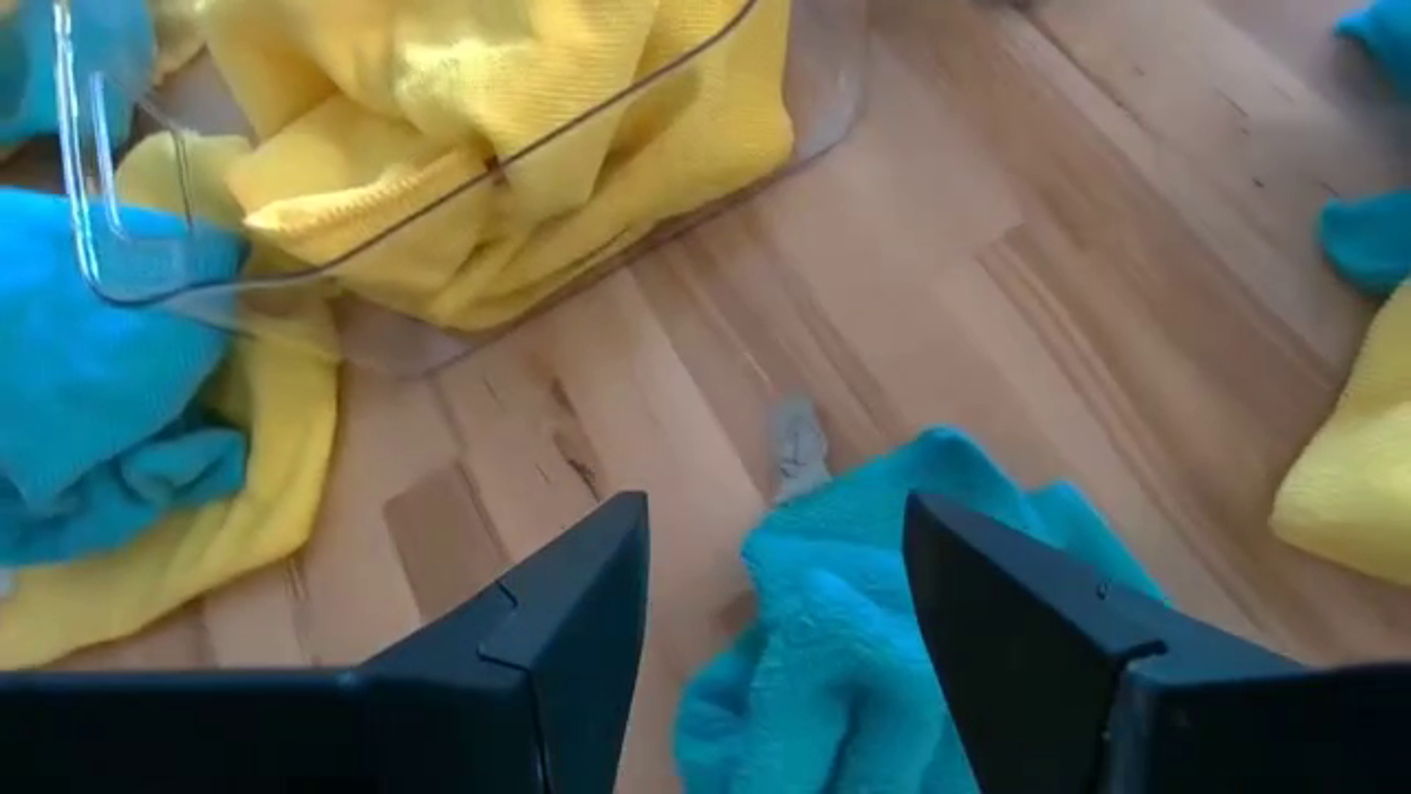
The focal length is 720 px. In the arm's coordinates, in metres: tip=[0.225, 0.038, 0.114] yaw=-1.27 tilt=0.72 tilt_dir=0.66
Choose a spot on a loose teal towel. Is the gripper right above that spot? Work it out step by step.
Loose teal towel: pixel (882, 642)
Spot straight below the gripper: (865, 572)
Offset right in the picture ≈ 0.005 m
Offset up in the picture ≈ -0.019 m
Picture right, in the arm's axes = (cos(yaw), sin(yaw)) = (cos(-1.27), sin(-1.27)) = (0.296, -0.955)
Picture up, in the arm's axes = (-sin(yaw), cos(yaw)) = (0.955, 0.296)
Move = offset right * picture right + offset up * picture up = 0.005 * (0.296, -0.955) + (-0.019) * (0.955, 0.296) = (-0.017, -0.010) m
New position = tip + move = (0.225, 0.038) + (-0.017, -0.010) = (0.208, 0.028) m
Length of the move = sqrt((-0.017)^2 + (-0.010)^2) = 0.01972 m
Lined up (within 0.02 m)? 0.01972 < 0.02, so yes
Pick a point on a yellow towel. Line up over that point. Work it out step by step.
Yellow towel: pixel (475, 133)
Spot straight below the gripper: (865, 572)
Offset right in the picture ≈ -0.100 m
Offset up in the picture ≈ 0.126 m
Picture right, in the arm's axes = (cos(yaw), sin(yaw)) = (cos(-1.27), sin(-1.27)) = (0.296, -0.955)
Picture up, in the arm's axes = (-sin(yaw), cos(yaw)) = (0.955, 0.296)
Move = offset right * picture right + offset up * picture up = -0.100 * (0.296, -0.955) + 0.126 * (0.955, 0.296) = (0.091, 0.133) m
New position = tip + move = (0.225, 0.038) + (0.091, 0.133) = (0.316, 0.171) m
Length of the move = sqrt(0.091^2 + 0.133^2) = 0.161 m
Lined up to begin with (within 0.02 m)? 0.161 >= 0.02, so no
